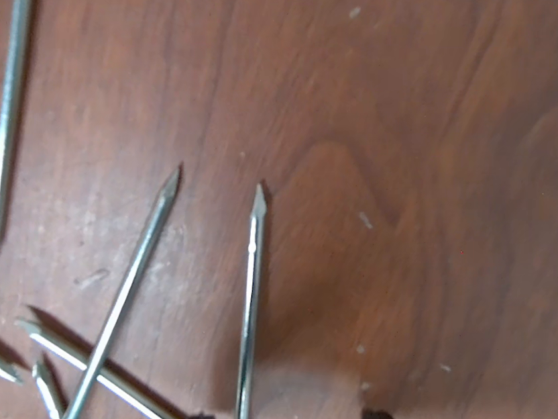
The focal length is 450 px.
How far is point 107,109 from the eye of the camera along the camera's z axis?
0.081 m

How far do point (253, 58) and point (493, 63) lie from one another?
0.041 meters

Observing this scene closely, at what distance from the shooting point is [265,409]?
0.104 m

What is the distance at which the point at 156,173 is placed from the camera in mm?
85

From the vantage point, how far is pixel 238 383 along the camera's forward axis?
3.99 inches

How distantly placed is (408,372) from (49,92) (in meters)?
0.088

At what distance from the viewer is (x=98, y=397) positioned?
0.106 metres

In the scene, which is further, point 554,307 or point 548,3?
point 554,307

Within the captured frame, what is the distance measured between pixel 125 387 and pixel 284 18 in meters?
0.081

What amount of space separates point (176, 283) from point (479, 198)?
0.061 meters

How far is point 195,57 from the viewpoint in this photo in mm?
76

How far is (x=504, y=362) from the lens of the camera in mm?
96

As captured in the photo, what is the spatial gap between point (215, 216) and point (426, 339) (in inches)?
1.96

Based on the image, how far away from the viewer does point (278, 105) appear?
79 millimetres

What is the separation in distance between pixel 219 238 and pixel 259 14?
0.129 ft

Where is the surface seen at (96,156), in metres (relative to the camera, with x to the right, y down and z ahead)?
(-0.034, -0.009, 0.084)

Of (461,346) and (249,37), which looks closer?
(249,37)

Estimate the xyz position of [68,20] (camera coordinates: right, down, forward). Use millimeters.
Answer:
(-35, -30, 75)

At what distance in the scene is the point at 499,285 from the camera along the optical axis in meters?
0.089

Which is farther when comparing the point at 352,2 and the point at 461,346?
the point at 461,346

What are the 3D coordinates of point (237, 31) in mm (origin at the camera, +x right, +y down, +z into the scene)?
(-7, -28, 74)
